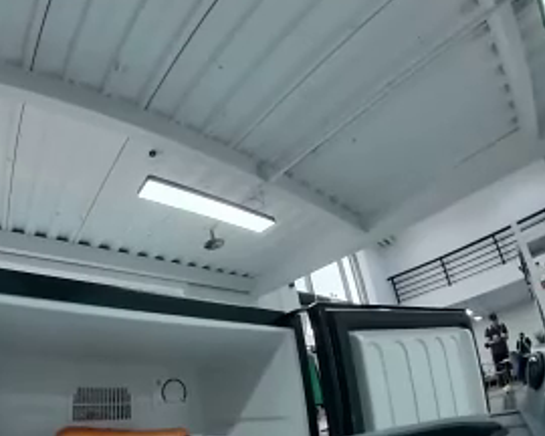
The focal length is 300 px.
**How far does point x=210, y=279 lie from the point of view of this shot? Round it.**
About 13ft

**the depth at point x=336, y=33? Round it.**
About 6ft

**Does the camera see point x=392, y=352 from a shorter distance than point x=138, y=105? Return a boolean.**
True

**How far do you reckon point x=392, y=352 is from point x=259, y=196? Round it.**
About 8ft

